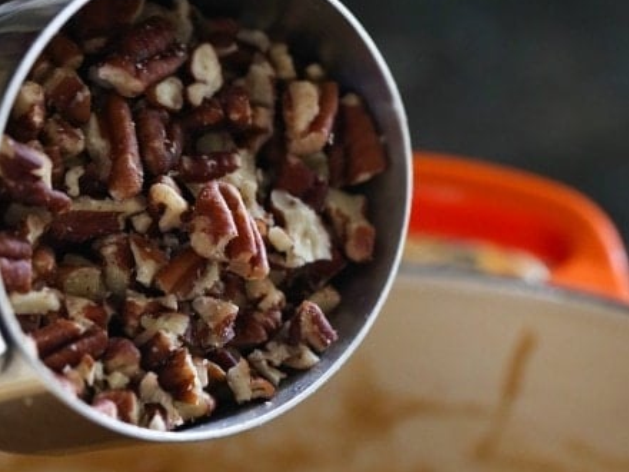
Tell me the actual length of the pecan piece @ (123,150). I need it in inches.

0.6 inches

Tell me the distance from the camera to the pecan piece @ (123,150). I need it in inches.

14.5 inches

